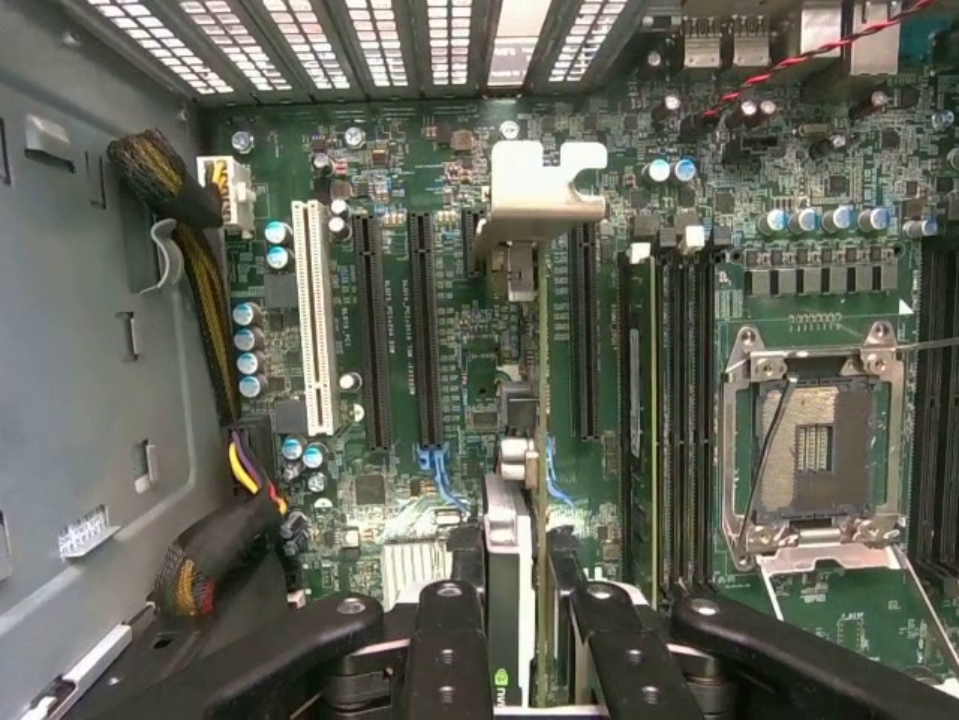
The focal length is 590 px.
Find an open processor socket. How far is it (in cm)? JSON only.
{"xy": [815, 449], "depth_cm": 24.3}
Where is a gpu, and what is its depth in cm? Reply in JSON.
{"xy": [507, 554], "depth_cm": 13.2}
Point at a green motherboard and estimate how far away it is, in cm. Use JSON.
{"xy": [779, 300], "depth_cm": 23.5}
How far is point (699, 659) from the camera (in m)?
0.09
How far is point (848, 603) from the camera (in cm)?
25.3
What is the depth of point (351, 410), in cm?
23.3
